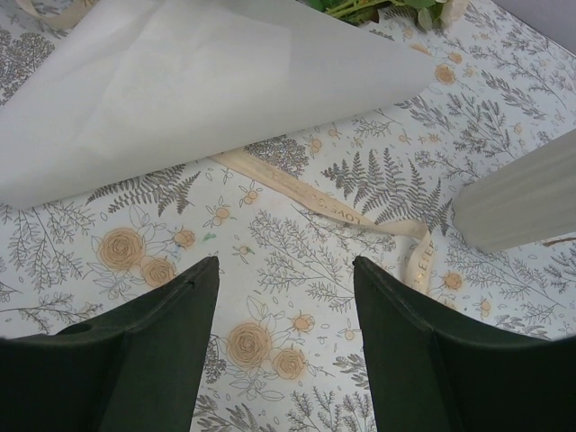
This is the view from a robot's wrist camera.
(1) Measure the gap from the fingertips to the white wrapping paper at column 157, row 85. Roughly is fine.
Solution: 24 cm
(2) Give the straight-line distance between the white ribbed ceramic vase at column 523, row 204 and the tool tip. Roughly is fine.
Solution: 27 cm
